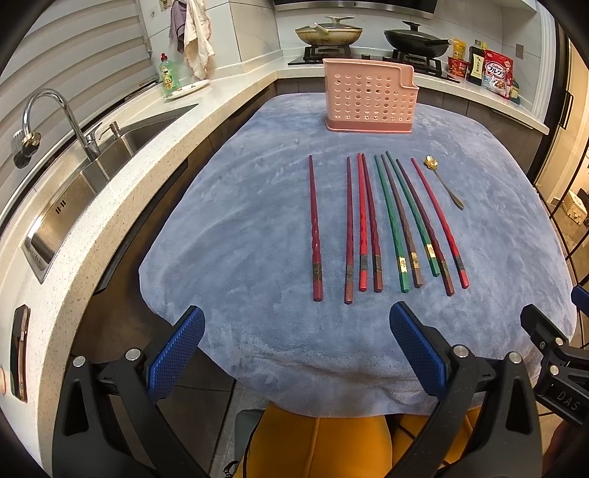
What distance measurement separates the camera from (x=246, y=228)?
10.78 inches

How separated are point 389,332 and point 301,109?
53.1 centimetres

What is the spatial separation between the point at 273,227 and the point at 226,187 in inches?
4.62

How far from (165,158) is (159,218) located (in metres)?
0.105

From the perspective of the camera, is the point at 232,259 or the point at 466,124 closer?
the point at 232,259

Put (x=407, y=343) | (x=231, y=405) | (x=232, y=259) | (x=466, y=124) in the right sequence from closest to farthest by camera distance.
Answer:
(x=407, y=343), (x=232, y=259), (x=466, y=124), (x=231, y=405)

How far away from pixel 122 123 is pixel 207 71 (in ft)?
1.401

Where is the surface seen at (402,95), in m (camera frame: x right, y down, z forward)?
(0.204, -0.272, 0.333)

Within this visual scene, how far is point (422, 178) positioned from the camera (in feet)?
0.993

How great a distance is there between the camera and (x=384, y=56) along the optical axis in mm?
917

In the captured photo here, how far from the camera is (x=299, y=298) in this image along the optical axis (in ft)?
0.699

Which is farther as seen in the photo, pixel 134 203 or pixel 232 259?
pixel 134 203

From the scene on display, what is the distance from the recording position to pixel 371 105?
35.6 centimetres

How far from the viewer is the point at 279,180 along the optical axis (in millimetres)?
324

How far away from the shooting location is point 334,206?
282mm

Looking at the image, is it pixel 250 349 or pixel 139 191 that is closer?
pixel 250 349

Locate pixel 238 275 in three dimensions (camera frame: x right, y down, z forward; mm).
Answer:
(-61, 39, 235)

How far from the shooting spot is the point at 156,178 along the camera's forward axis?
12.41 inches

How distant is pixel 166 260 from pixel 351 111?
0.399m

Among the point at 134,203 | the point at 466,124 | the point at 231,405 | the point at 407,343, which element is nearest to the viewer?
the point at 407,343

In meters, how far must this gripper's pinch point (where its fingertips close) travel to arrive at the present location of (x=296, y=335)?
0.081

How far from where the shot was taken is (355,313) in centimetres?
19.8

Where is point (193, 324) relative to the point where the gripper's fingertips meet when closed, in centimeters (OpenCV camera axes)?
(-4.7, 0.5, -3.9)

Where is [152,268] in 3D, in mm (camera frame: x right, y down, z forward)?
(-183, 39, 249)

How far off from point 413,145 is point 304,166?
226 millimetres

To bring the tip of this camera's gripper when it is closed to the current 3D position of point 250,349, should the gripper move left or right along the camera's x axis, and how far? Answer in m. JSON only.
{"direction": "left", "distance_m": 0.043}

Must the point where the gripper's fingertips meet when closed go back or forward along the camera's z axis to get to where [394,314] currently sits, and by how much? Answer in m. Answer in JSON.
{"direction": "back", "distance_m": 0.028}
